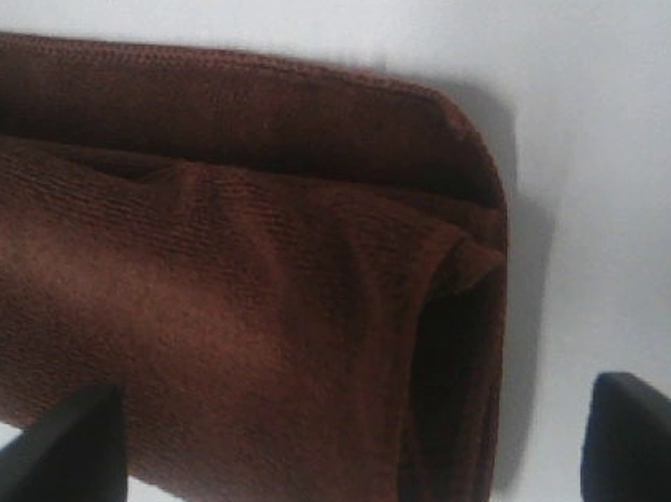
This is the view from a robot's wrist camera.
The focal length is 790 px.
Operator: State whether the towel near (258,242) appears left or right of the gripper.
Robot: left
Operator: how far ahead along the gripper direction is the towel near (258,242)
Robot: 2.1 in
